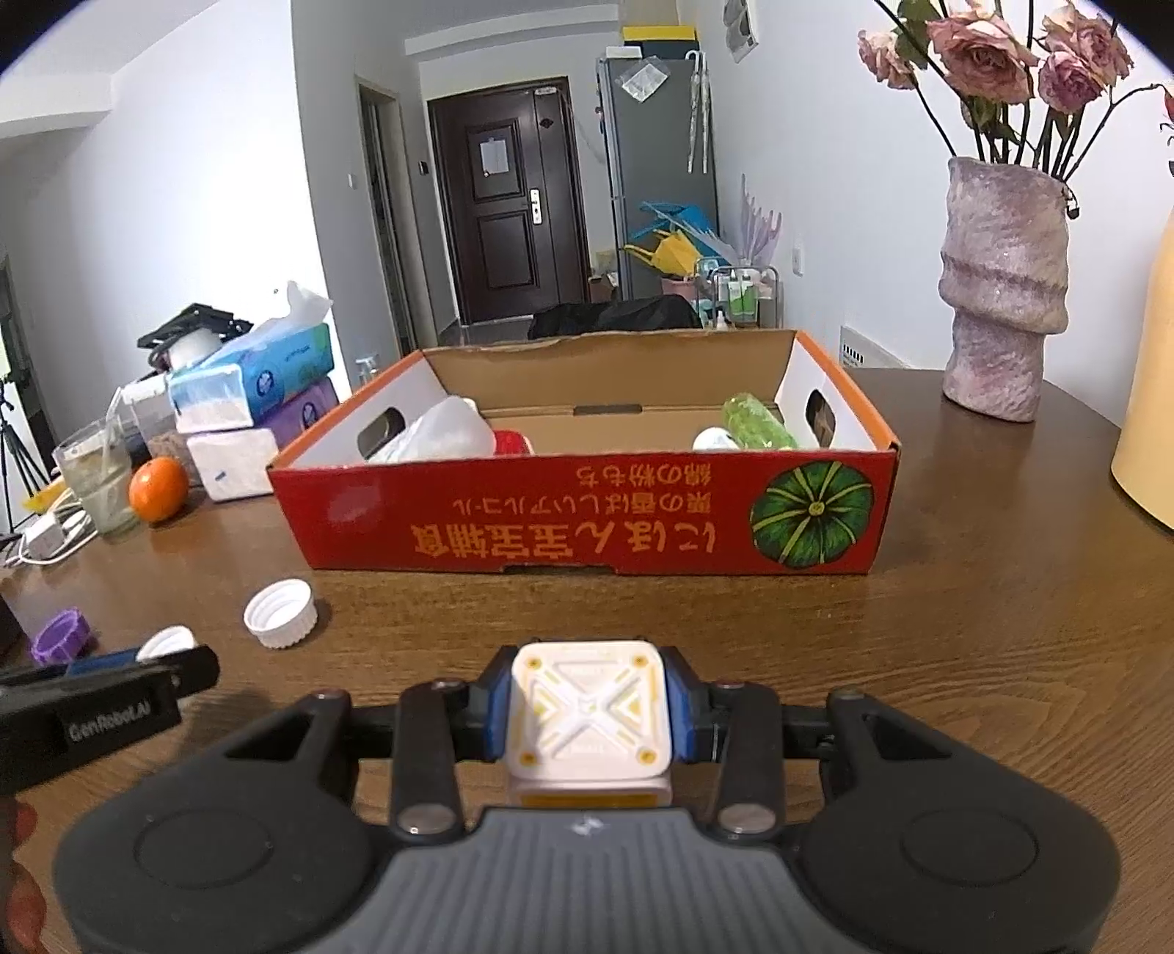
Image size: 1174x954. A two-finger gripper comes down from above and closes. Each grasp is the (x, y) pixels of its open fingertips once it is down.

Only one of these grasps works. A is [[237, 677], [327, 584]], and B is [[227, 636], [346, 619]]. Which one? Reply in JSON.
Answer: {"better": "B", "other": "blocked"}

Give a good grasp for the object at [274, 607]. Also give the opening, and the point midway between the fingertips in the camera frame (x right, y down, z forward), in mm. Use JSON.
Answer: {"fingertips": [[241, 629], [335, 613]], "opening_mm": 63, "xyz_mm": [-168, 51, 267]}

